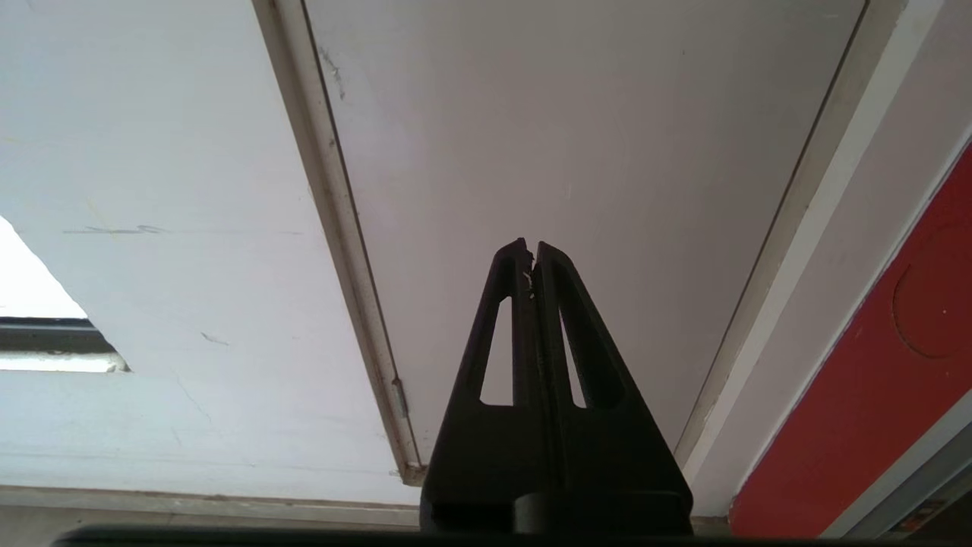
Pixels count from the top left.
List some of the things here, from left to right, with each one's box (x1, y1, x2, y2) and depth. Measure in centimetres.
1. window: [0, 217, 127, 372]; 88.4 cm
2. white door: [308, 0, 862, 461]; 53.7 cm
3. red panel: [730, 150, 972, 536]; 55.1 cm

